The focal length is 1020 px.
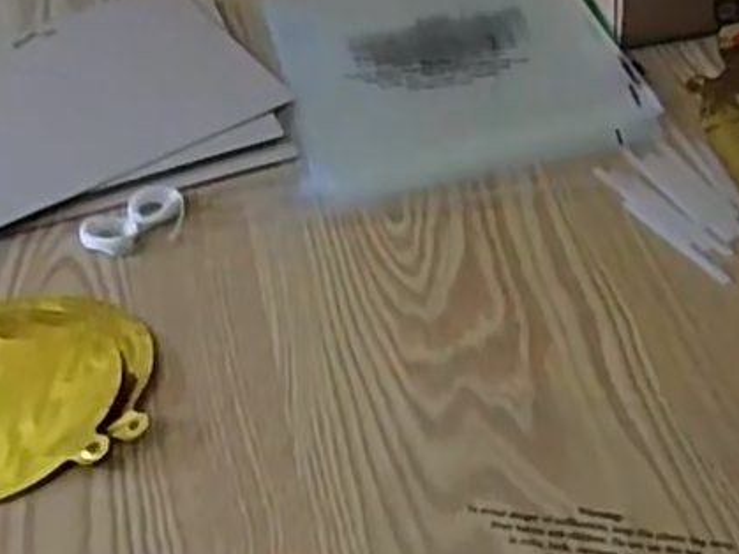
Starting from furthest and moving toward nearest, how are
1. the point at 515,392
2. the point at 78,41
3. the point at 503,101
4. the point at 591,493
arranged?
the point at 78,41 > the point at 503,101 > the point at 515,392 > the point at 591,493

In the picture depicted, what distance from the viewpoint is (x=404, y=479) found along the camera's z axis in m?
0.452

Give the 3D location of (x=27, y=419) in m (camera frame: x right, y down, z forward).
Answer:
(-0.146, 0.065, 0.499)

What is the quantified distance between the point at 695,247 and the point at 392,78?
0.762ft

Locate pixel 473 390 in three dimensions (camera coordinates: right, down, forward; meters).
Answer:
(0.051, 0.054, 0.481)

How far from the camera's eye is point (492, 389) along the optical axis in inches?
18.89

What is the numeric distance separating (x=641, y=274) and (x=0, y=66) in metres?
0.427

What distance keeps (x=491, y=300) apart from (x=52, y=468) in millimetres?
212

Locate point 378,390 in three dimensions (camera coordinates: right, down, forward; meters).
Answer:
(0.007, 0.054, 0.491)

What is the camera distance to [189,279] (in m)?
0.558

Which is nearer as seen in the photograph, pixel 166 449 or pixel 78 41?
pixel 166 449

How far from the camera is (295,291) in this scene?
54.4 cm

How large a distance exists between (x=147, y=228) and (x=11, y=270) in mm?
69

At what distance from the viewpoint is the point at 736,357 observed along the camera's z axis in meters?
0.467

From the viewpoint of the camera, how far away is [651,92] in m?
0.612

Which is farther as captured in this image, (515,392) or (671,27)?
(671,27)

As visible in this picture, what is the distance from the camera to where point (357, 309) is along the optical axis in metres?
0.530

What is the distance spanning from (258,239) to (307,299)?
5.4cm

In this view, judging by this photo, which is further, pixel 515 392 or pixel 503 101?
pixel 503 101

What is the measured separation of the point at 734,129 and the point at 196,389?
34.0cm

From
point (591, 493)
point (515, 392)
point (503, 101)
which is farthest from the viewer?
point (503, 101)

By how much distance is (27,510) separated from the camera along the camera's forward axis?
0.473 m

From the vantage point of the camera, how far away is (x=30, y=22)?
29.32 inches
